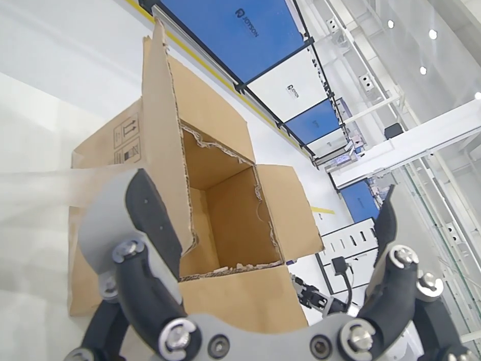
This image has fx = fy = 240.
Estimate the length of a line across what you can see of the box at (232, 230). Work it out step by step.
True size: about 42.6 cm
Edge pixels: (123, 111), (298, 302)
Size in pixels = sqrt((298 - 123)^2 + (302 - 111)^2) = 259 px
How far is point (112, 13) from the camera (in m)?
1.541
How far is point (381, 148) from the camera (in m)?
5.179
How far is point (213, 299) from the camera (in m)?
0.278
